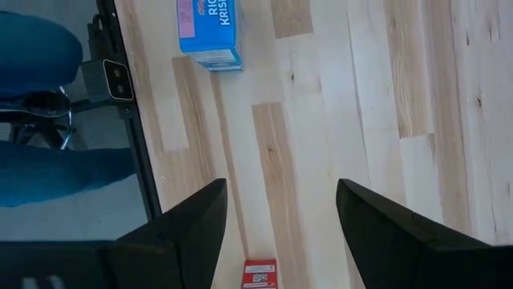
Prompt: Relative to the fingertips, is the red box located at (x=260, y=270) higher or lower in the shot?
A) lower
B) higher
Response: A)

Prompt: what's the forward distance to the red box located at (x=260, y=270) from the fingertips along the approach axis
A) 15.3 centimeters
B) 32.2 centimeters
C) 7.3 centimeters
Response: A)

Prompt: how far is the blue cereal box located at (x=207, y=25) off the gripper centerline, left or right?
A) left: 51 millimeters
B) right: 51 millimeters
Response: A)

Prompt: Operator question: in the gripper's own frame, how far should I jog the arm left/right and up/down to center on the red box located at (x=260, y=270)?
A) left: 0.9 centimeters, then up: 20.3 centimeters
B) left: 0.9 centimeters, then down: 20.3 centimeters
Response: B)

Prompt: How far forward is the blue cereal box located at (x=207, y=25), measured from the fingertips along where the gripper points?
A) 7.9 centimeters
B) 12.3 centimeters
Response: B)

